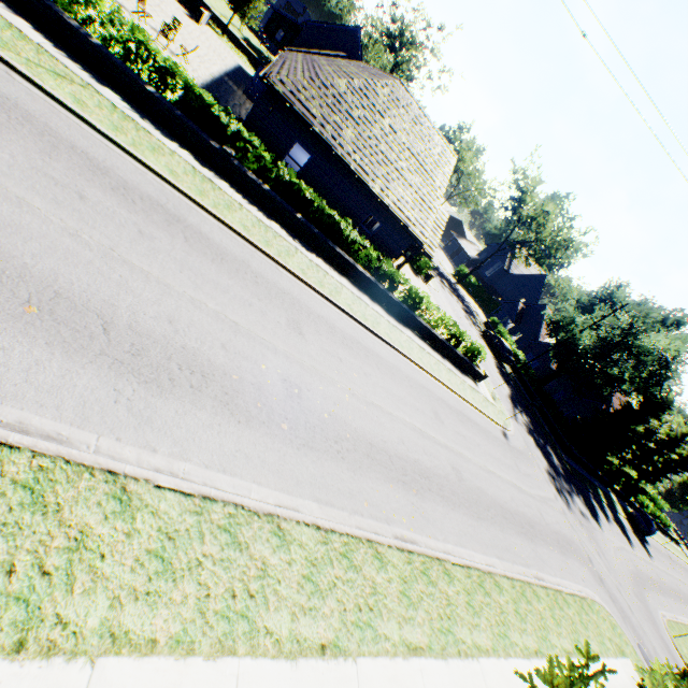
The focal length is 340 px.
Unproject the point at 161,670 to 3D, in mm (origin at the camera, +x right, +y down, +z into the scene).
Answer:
(-2114, 3784, 3990)

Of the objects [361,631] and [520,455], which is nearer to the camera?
[361,631]

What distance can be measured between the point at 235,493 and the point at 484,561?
8.86 meters

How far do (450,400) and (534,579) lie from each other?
25.9 feet

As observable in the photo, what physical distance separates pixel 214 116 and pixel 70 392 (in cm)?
1205

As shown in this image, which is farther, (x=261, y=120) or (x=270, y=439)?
(x=261, y=120)

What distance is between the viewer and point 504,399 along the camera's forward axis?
90.8ft

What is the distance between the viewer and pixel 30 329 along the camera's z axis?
5.25 meters

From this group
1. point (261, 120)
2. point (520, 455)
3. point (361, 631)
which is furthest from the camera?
point (520, 455)

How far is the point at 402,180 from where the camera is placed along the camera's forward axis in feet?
61.3

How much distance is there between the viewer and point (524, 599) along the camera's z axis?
428 inches

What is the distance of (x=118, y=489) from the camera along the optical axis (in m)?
4.74

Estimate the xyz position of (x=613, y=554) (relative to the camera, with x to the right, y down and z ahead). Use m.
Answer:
(18.02, 14.06, 23.02)

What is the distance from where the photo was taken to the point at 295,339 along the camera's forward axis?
10.5 metres

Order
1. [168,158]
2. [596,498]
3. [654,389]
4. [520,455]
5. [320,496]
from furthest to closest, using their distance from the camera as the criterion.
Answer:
1. [654,389]
2. [596,498]
3. [520,455]
4. [168,158]
5. [320,496]

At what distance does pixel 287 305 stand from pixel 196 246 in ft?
10.5

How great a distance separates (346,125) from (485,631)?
1959cm

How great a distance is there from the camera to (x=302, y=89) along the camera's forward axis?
591 inches

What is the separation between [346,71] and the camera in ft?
67.1

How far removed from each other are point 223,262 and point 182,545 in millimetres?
7521

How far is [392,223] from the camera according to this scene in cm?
1888

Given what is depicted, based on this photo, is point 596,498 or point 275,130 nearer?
point 275,130

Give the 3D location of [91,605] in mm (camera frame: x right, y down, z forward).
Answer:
(-2850, 2959, 3889)
